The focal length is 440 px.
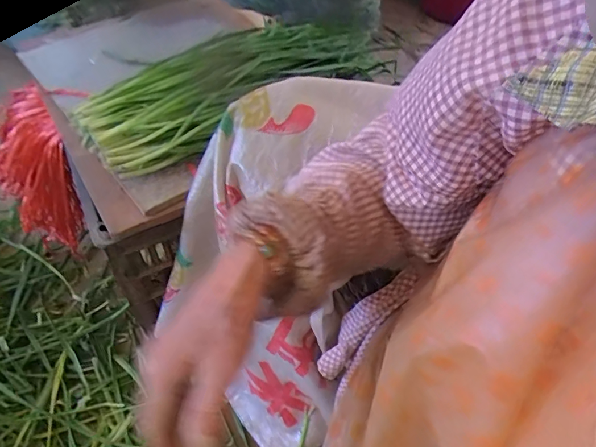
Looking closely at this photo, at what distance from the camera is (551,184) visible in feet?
0.67

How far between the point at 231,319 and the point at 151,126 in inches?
14.09

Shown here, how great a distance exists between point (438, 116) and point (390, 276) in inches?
9.12

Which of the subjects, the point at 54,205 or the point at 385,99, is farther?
the point at 54,205

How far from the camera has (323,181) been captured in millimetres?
351

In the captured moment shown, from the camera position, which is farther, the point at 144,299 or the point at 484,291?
the point at 144,299

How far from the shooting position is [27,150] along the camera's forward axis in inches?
31.27

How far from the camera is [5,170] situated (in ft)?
2.76

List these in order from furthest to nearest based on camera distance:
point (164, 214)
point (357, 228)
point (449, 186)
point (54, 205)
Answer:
point (54, 205) → point (164, 214) → point (357, 228) → point (449, 186)

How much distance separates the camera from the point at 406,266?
424 mm

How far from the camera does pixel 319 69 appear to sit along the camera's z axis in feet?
2.21

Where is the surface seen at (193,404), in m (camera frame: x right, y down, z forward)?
(-0.065, 0.113, 0.276)

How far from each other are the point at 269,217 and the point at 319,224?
1.43 inches

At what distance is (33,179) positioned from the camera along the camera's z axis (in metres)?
0.81

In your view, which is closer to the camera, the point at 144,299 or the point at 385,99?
the point at 385,99

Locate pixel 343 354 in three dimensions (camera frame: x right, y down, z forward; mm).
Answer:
(48, 139, 468)

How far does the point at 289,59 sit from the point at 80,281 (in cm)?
61.7

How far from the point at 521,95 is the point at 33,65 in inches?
48.13

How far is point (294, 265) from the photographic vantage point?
311mm

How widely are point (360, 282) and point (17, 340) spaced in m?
0.62

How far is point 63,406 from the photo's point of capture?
0.67m

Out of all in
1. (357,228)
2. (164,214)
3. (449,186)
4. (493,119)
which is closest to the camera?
(493,119)

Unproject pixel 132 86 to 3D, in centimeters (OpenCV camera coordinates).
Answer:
(-22.7, -18.8, 60.5)
